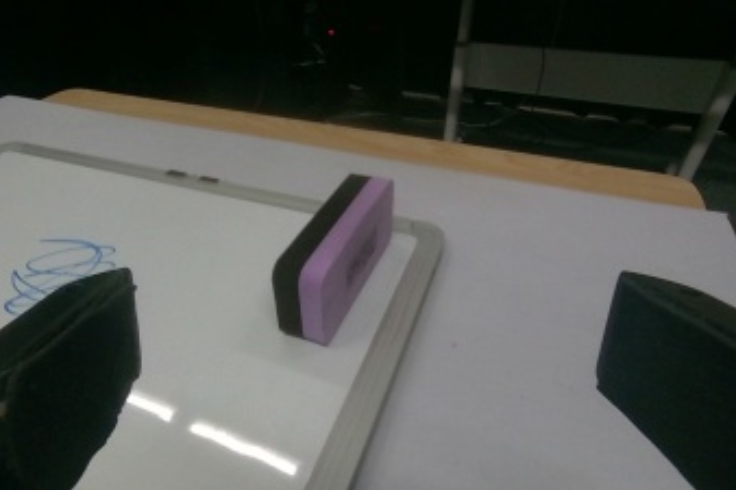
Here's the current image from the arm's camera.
<question>Give the true size of the eraser at (325,266) along its longest axis. No need to be exact. Tell me briefly.</question>
<answer>Roughly 11 cm.</answer>
<question>What is the direct line distance between the eraser at (325,266) and the blue scribble at (77,260)? No need to be exact. Tell me briefly.</question>
<answer>It's about 20 cm.</answer>
<question>between the eraser at (325,266) and the blue scribble at (77,260) which is further from camera
Tell me briefly.</question>
<answer>Looks like the blue scribble.</answer>
